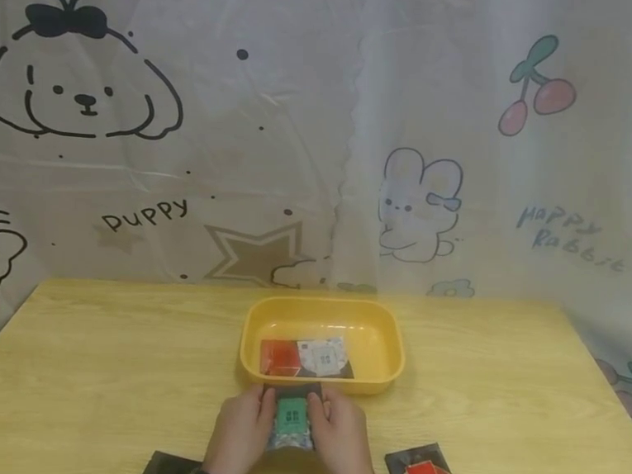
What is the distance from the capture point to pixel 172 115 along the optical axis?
0.53m

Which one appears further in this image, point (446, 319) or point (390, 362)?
point (446, 319)

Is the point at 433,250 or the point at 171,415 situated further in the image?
the point at 433,250

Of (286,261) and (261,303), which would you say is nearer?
(261,303)

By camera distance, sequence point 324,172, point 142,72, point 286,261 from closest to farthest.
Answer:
point 142,72
point 324,172
point 286,261

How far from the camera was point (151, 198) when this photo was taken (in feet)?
2.09

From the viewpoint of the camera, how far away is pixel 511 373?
0.69 m

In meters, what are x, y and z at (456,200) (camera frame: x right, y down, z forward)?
(0.214, -0.062, 0.627)

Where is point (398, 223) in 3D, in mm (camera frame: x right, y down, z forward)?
(140, -25, 699)

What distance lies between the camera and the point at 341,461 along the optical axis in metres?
0.45

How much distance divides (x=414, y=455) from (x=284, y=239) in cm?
39.2

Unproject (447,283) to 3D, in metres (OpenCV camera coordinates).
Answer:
(0.250, 0.097, 0.790)

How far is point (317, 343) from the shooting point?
0.70 m

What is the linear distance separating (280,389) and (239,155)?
35.4 cm

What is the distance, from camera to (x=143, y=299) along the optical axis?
76.9 centimetres

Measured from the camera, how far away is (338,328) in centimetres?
70.7

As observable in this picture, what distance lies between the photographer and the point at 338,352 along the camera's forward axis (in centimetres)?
68.6

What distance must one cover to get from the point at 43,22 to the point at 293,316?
547mm

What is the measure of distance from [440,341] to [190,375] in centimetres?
42.2

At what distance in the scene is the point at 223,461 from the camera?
1.427 feet

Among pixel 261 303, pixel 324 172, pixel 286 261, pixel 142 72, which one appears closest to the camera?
pixel 142 72

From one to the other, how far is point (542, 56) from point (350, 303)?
18.94 inches

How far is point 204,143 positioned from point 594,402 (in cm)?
73.5
